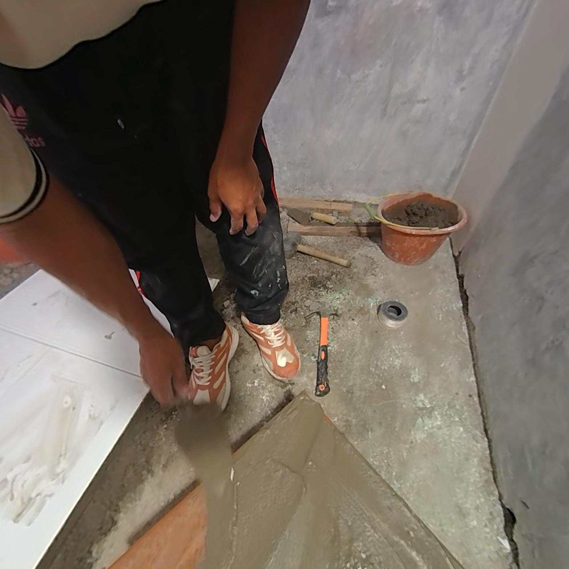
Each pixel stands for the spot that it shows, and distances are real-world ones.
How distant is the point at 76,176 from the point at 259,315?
48.0 cm

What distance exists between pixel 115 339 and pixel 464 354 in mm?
1095

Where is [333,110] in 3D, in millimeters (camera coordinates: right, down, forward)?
(202, -715, 1042)

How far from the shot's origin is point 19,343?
32.68 inches

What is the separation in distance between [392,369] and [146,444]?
692 mm

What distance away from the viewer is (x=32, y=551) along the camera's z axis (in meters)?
0.497

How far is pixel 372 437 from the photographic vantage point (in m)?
0.621

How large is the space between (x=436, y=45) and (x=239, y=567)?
1.400m

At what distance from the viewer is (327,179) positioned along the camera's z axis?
4.161 ft

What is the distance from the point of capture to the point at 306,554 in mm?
356

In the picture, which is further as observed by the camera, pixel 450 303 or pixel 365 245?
pixel 365 245

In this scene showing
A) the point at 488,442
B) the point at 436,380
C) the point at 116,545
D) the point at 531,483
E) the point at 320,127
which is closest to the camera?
the point at 531,483

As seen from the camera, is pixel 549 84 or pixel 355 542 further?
pixel 549 84

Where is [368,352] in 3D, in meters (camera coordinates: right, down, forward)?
(0.257, 0.209, 0.775)

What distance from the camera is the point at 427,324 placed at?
84.6 cm

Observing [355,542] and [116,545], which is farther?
[116,545]

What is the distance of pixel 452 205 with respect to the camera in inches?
37.05

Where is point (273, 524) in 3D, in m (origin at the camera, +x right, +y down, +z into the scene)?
(-0.017, 0.359, 0.380)

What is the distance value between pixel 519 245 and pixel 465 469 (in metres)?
0.534

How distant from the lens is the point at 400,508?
383 millimetres

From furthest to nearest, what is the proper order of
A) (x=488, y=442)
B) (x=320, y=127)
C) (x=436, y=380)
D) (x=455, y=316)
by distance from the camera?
(x=320, y=127) > (x=455, y=316) > (x=436, y=380) > (x=488, y=442)

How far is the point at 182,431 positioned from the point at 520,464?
64.8 centimetres

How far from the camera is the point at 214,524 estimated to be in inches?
15.14
